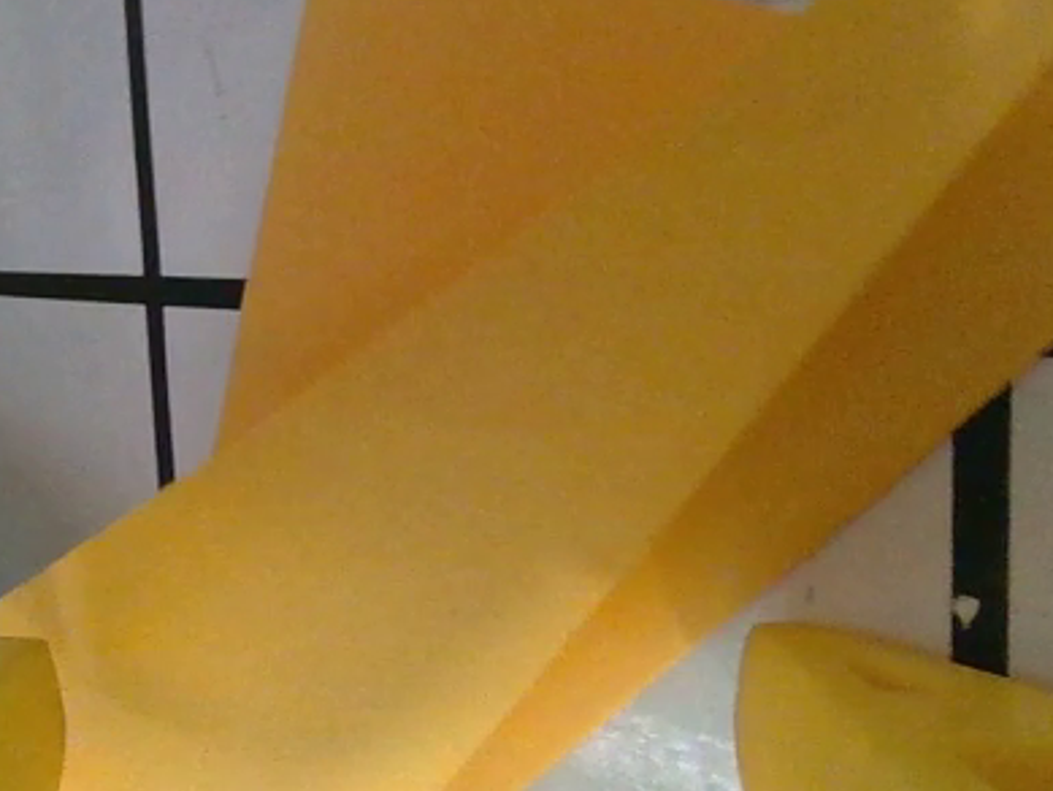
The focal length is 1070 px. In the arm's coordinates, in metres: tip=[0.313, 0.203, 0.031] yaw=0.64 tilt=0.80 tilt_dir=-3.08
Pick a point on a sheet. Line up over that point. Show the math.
Sheet: pixel (642, 445)
Going straight down, the gripper lands at: (486, 640)
Offset right in the image ≈ 0.016 m
Offset up in the image ≈ 0.021 m
Image right, in the arm's axes = (cos(yaw), sin(yaw)) = (cos(0.64), sin(0.64)) = (0.802, 0.597)
Image up, in the arm's axes = (-sin(yaw), cos(yaw)) = (-0.597, 0.802)
Move = offset right × image right + offset up × image up = 0.016 × (0.802, 0.597) + 0.021 × (-0.597, 0.802) = (0.000, 0.026) m
New position = tip + move = (0.313, 0.203) + (0.000, 0.026) = (0.313, 0.229) m
Length of the move = √(0.000² + 0.026²) = 0.026 m
Lined up before moving (within 0.02 m)? 0.026 ≥ 0.02, so no
